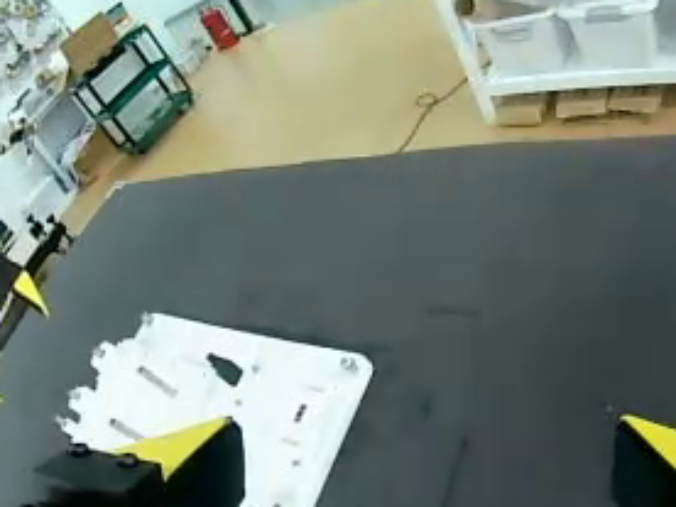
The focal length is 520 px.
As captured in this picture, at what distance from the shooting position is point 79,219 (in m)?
3.09

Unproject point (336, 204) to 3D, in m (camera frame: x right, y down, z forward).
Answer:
(-0.002, -0.048, 0.513)

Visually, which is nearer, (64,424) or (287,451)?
(287,451)

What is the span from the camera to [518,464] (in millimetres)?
258

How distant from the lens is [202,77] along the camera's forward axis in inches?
143.69

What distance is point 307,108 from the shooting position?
2315 mm

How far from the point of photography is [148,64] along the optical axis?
316.4 centimetres

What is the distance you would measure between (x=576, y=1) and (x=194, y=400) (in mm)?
1426

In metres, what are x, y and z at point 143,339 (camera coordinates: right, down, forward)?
(-0.215, 0.091, 0.534)

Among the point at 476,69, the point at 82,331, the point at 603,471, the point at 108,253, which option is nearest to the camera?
the point at 603,471

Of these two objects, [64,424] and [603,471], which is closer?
[603,471]

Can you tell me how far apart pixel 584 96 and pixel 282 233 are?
1.31 m

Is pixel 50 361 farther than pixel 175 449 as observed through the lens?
Yes

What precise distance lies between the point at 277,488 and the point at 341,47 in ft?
8.71

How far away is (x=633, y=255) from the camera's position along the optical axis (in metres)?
0.30

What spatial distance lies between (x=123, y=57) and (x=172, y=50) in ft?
2.35

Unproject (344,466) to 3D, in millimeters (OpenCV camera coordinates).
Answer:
(0, 137, 316)

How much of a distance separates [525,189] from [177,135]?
2922 mm

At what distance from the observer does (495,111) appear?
1613 mm

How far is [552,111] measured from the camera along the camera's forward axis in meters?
1.53

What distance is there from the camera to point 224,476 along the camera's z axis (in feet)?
0.33

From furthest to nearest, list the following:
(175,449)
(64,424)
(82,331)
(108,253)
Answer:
(108,253) > (82,331) > (64,424) > (175,449)

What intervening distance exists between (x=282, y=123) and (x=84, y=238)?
1588 millimetres
